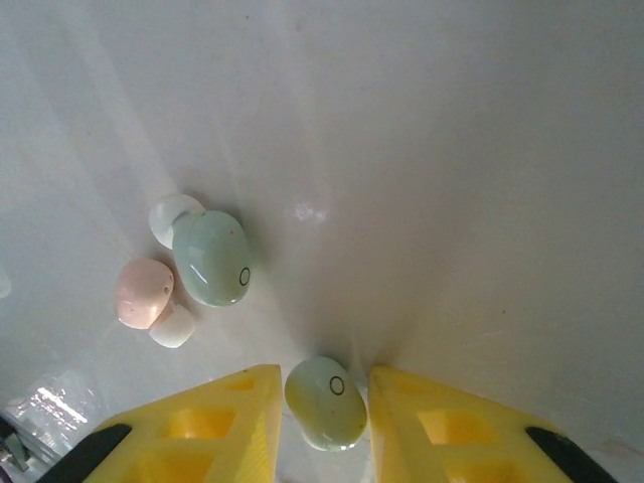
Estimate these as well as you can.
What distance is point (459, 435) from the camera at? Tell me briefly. From the lens, point (459, 435) is about 7.1 cm away.
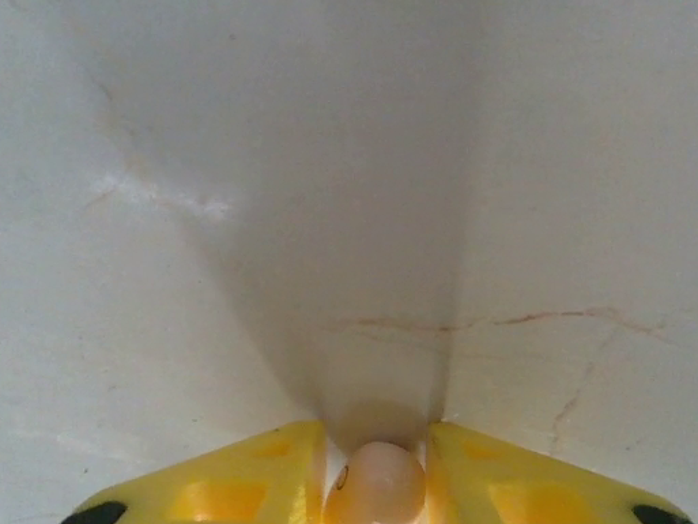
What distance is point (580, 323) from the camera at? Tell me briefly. From the lens, point (580, 323) is about 7.4 cm away.
